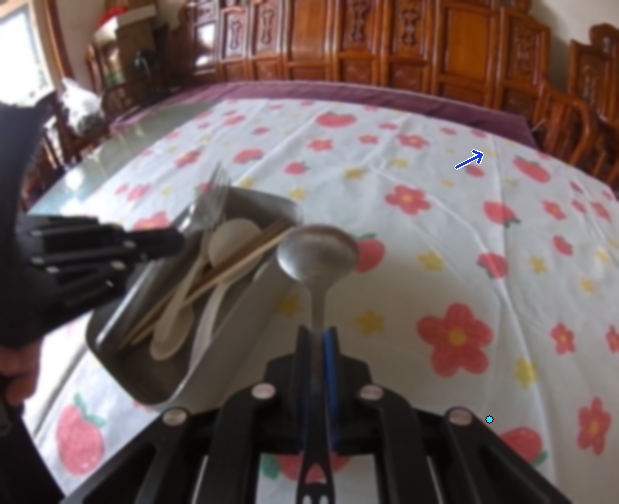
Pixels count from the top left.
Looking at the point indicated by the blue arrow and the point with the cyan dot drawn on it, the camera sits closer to the point with the cyan dot drawn on it.
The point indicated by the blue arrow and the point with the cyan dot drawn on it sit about 41.5 cm from each other.
